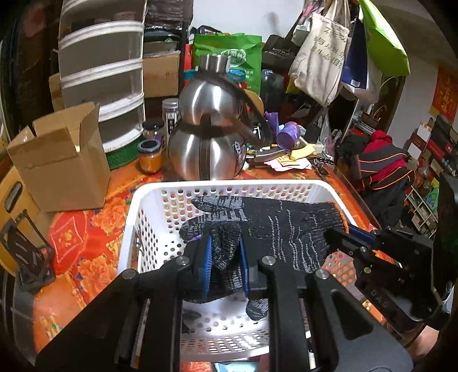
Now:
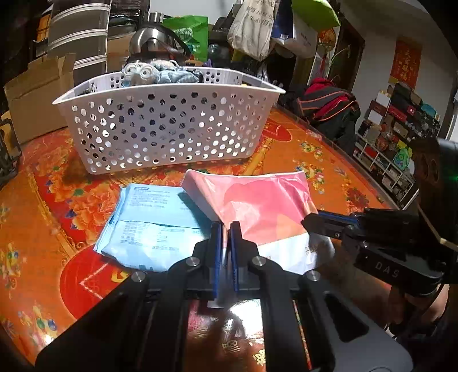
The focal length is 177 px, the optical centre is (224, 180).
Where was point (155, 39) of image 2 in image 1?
[221, 108]
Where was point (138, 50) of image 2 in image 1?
[194, 120]
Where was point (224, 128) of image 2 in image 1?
hidden
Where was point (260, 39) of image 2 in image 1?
[328, 81]
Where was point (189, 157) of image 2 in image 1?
hidden
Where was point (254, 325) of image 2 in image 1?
out of view
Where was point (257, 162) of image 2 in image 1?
hidden
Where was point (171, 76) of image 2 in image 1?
hidden
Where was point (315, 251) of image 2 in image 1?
out of view
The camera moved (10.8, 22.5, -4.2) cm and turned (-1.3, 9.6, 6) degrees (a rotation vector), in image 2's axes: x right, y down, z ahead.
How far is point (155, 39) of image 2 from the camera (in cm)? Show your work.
In image 1: (221, 108)
Lens distortion: too large to triangulate
Depth: about 30.0 cm
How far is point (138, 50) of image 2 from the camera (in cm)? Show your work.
In image 1: (194, 120)
Lens distortion: too large to triangulate
Depth: about 30.8 cm
